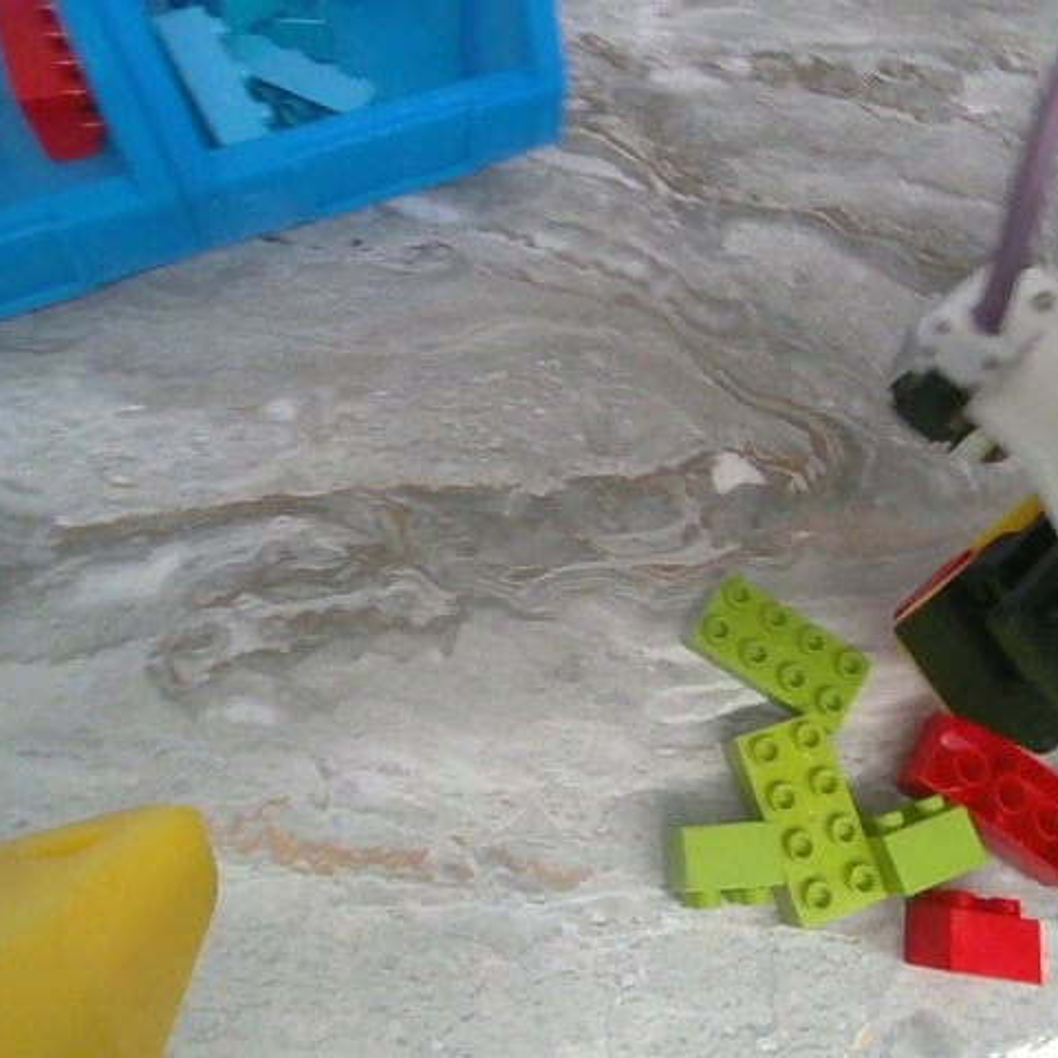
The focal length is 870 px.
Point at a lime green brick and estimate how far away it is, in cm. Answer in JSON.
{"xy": [759, 640], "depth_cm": 31.5}
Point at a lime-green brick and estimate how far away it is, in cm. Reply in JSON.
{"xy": [926, 843], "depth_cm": 27.9}
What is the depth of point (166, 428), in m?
0.32
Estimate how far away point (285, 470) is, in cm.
32.4
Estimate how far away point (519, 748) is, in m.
0.30
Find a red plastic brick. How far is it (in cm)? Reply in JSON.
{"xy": [955, 931], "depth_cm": 26.9}
